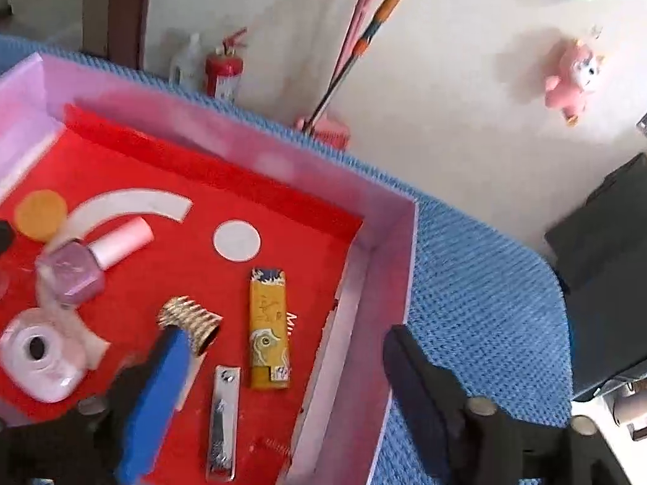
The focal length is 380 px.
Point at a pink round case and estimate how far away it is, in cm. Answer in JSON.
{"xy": [40, 356], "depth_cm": 15.8}
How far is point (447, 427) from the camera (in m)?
0.067
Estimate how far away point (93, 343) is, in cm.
19.3
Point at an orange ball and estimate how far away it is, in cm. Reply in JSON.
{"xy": [40, 214], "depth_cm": 21.1}
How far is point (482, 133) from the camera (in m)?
1.061
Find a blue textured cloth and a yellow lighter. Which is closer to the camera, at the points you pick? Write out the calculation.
Blue textured cloth: pixel (482, 264), depth ~ 31.9 cm
Yellow lighter: pixel (269, 328), depth ~ 21.5 cm
Compare the depths: 21.5 < 31.9
Closer: yellow lighter
